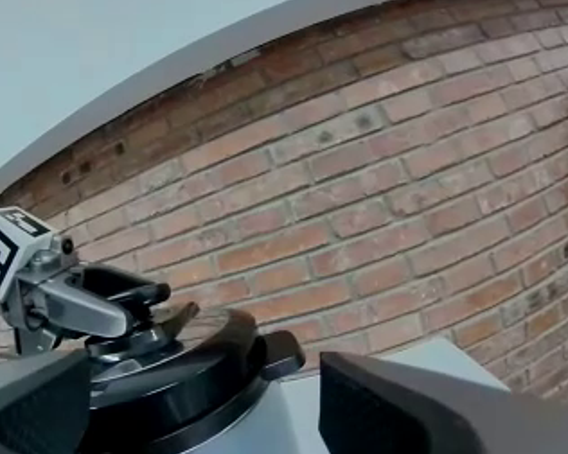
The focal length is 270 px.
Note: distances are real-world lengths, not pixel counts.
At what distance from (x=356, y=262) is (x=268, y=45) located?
0.50 m

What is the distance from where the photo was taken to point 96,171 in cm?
56.8

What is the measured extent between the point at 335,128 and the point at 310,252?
25.4 cm

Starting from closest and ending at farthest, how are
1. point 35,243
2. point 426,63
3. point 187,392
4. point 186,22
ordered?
point 187,392 < point 35,243 < point 186,22 < point 426,63

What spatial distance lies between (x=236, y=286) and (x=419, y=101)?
1.782 ft

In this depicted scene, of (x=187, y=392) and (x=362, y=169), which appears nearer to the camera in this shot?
(x=187, y=392)

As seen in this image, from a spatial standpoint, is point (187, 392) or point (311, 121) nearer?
point (187, 392)

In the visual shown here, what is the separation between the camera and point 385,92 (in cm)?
55.3

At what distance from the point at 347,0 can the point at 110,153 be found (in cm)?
64.1

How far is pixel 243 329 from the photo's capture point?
0.24 m

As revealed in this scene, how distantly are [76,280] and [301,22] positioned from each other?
1.993 feet

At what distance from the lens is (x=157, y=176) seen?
0.56 m

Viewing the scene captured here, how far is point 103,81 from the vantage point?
424mm

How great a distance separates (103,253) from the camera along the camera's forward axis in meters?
0.56

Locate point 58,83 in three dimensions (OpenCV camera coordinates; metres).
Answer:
(-0.484, -0.338, 0.427)

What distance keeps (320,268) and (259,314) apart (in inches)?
6.07

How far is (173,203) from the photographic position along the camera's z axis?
1.834 feet

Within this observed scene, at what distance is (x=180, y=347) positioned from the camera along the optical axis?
0.21 meters

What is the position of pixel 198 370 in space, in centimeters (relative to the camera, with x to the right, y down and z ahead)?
(-5.4, 10.1, 16.9)

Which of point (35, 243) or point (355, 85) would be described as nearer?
point (35, 243)

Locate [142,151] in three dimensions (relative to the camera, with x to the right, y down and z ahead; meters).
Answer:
(-0.323, -0.182, 0.564)

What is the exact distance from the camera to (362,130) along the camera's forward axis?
552mm

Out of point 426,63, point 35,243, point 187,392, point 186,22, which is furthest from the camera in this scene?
point 426,63
